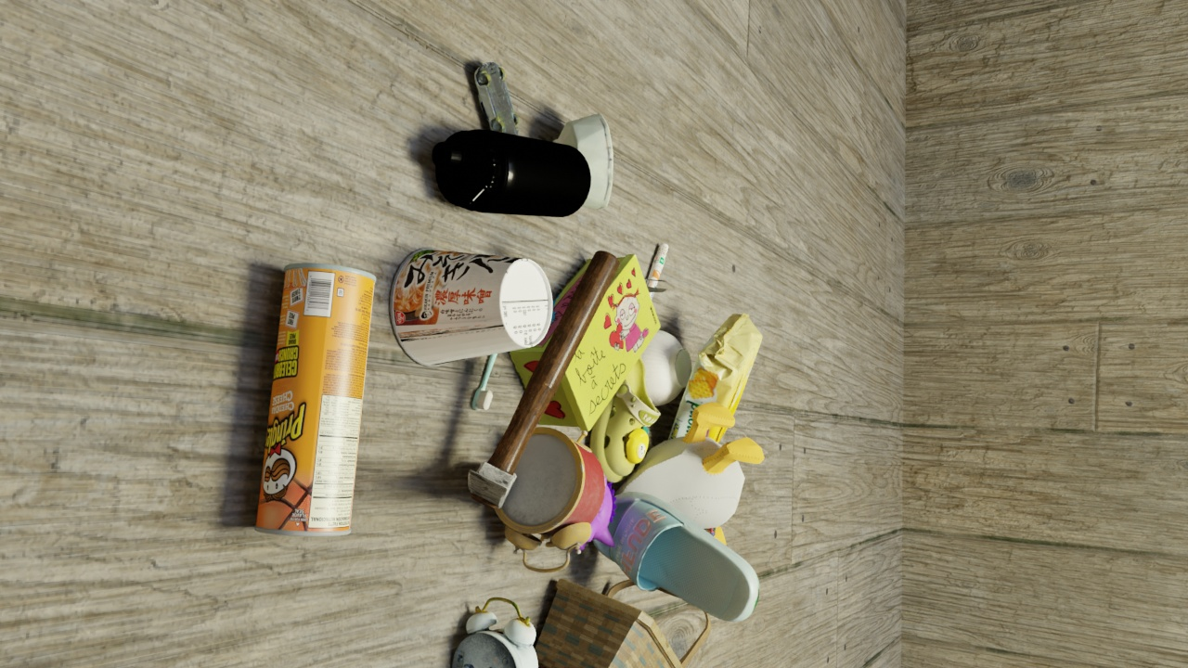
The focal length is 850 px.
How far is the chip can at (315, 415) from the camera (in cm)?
70.6
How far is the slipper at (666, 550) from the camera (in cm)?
105.8
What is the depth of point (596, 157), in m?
1.014
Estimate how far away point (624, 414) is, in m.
1.119
